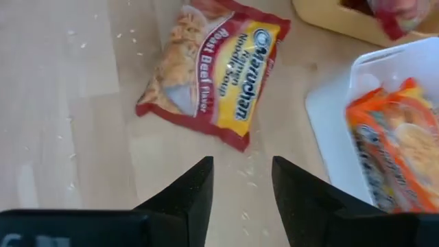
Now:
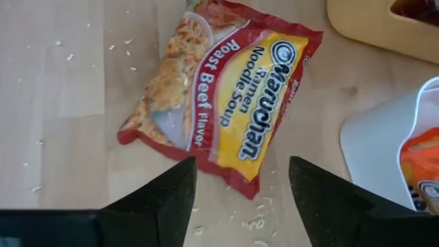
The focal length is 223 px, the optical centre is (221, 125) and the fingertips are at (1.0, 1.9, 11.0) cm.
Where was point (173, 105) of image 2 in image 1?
[181, 81]
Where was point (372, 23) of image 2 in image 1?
[326, 12]
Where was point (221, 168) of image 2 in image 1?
[220, 129]
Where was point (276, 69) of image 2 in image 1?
[256, 51]
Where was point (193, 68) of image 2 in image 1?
[195, 52]
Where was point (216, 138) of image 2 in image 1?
[216, 105]
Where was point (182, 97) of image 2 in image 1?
[187, 75]
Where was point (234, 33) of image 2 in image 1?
[223, 23]
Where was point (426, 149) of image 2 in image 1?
[363, 105]
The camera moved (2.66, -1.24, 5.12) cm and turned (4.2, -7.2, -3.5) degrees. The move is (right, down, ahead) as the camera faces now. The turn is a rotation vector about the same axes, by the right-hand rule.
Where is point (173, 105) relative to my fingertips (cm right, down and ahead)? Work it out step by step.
Same point in image 1: (181, 81)
Lens distortion: small
With the camera's turn undone = (181, 81) rotated by (-4.2, 7.2, 3.5) degrees = (212, 97)
Shift in x = 212 - 173 = 39 px
Pixels from centre = 212 - 221 = -9 px
Depth = (focal length · move right - pixels from centre · move ahead) / shift = (223 · 2.66 - (-9) · 5.12) / 39 = (593.18 - (-46.08)) / 39 = 639.26 / 39 = 16.4 cm
Right of the camera = (x - centre x) · depth / focal length = (173 - 221) · 16.4 / 223 = -3.5 cm
Down from the camera = (y - centre y) · depth / focal length = (105 - 125) · 16.4 / 223 = -1.5 cm
From the fingertips = (right, down, depth) - fingertips = (-3.5, -1.5, 16.4) - (1.0, 1.9, 11.0) = (-4.5, -3.4, 5.4) cm
Between the fingers? no
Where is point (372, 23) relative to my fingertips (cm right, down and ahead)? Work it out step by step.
Same point in image 1: (326, 12)
Lens distortion: small
With the camera's turn undone = (326, 12) rotated by (-4.2, 7.2, 3.5) degrees = (365, 32)
Shift in y = 32 - 23 = 9 px, too small to triangulate
Depth by eye ≈ 19.6 cm
Right of the camera ≈ 13.5 cm
Down from the camera ≈ -9.1 cm
From the fingertips = (right, down, depth) - fingertips = (13.5, -9.1, 19.6) - (1.0, 1.9, 11.0) = (12.5, -11.0, 8.6) cm
Between the fingers? no
